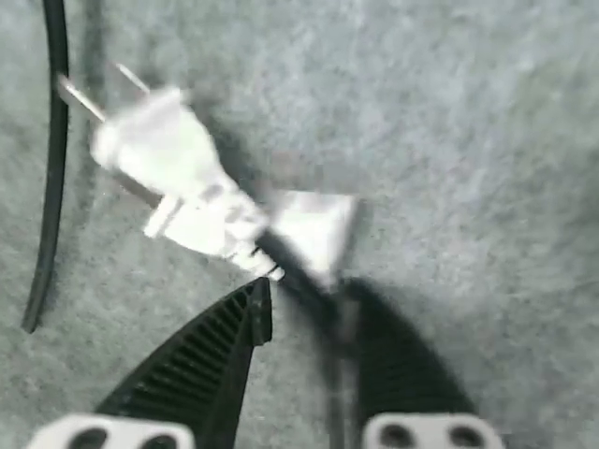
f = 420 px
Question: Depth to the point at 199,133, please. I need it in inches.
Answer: 4

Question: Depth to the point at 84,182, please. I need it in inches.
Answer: 5

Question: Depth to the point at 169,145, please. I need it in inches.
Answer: 4

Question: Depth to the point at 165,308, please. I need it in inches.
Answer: 5

